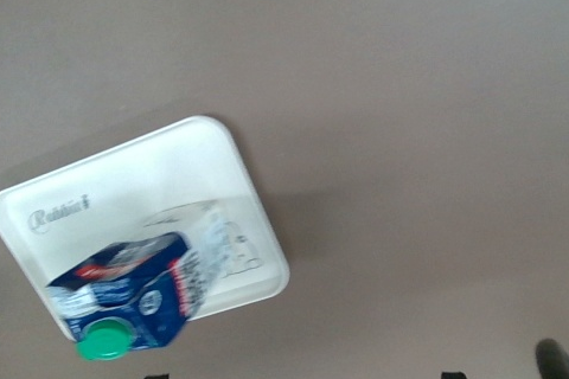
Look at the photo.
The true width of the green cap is three centimetres.
